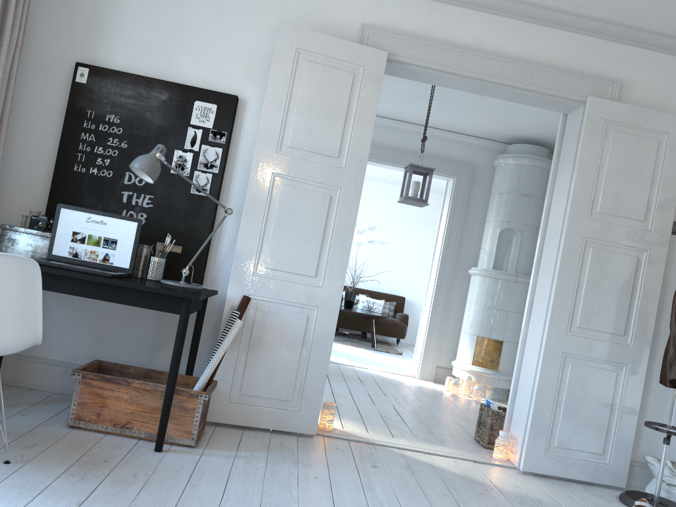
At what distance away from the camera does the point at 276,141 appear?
3.37 m

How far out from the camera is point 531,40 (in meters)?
3.65

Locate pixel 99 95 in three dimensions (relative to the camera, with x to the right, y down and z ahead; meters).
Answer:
(-1.39, -0.98, 3.40)

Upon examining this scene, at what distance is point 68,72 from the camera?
11.3 feet

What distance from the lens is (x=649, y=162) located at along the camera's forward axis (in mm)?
3618

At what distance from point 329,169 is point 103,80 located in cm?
141

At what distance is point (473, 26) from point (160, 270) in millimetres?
2389

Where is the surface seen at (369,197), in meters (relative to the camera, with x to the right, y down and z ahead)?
(0.57, -1.22, 10.63)

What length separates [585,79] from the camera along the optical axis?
364 centimetres

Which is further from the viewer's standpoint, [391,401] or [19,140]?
[391,401]

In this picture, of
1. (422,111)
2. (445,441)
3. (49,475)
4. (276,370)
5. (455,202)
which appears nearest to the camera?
(49,475)

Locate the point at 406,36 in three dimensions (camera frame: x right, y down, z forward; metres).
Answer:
(0.42, -1.38, 3.56)

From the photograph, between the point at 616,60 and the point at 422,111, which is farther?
the point at 422,111

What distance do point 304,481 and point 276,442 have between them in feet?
1.80

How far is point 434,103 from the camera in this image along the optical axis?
18.9ft

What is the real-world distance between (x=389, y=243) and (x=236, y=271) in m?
7.49

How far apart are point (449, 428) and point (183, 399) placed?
229 centimetres

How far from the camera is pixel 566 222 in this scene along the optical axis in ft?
11.7

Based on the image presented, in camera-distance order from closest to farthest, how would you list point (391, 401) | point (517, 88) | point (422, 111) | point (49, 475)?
point (49, 475) < point (517, 88) < point (391, 401) < point (422, 111)

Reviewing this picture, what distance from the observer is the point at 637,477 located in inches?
144

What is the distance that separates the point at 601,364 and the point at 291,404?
75.1 inches

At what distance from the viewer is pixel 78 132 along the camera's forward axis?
3392mm
